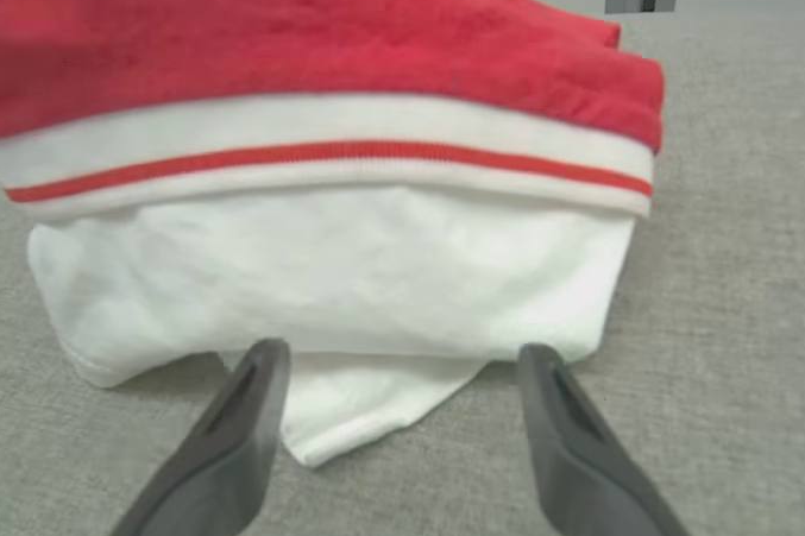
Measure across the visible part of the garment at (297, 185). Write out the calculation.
Actual size: about 14.2 cm
Endpoints: (2, 185), (649, 185)
Apparent size = 649 - 2 = 647 px
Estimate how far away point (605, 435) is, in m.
0.09
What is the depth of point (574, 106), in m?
0.12
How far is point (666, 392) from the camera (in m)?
0.13
